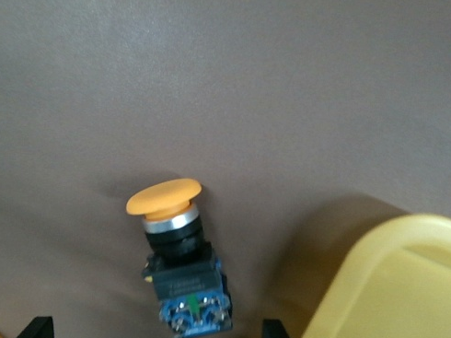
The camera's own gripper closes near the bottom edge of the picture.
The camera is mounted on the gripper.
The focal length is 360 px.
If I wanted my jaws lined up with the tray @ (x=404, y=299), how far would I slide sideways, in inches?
5.4 to the right
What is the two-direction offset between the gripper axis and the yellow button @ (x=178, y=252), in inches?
0.3 to the right / 1.3 up
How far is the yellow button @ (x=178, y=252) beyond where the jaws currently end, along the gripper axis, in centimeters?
1.2
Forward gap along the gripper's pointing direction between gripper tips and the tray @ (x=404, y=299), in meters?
0.036
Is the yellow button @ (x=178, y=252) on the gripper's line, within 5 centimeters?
Yes
